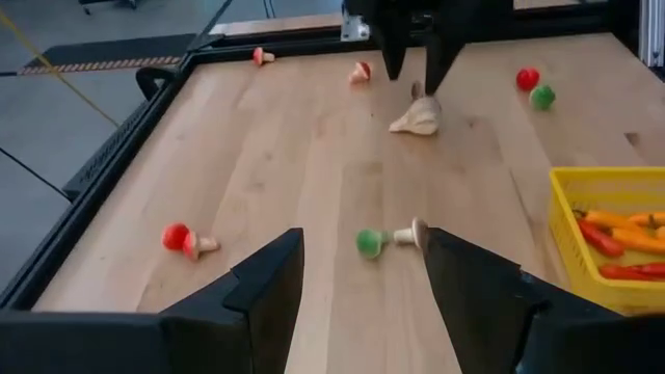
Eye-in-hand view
fingertip move to the red pepper at pixel (610, 248) ... 22.5 cm right, 8.9 cm down and 15.6 cm forward
